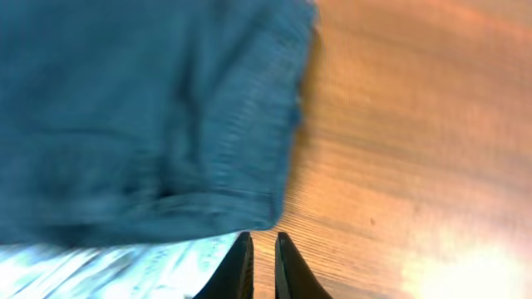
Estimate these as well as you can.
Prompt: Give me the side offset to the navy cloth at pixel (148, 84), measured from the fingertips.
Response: left 12.7 cm

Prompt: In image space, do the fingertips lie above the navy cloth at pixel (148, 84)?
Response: no

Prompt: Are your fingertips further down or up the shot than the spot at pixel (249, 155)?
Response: down

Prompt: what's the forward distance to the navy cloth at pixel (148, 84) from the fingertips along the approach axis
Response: about 22.0 cm

